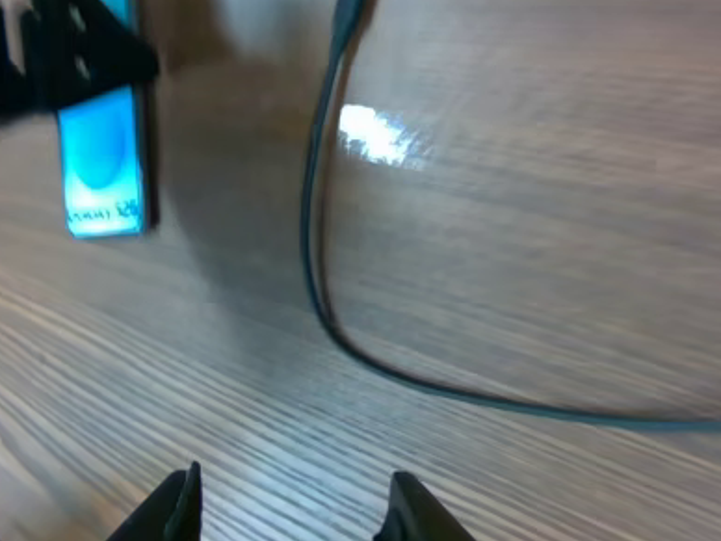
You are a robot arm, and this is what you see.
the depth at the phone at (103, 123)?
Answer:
Roughly 328mm
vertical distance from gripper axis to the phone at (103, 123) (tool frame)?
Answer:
12mm up
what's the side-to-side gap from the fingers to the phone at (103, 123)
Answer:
105mm left
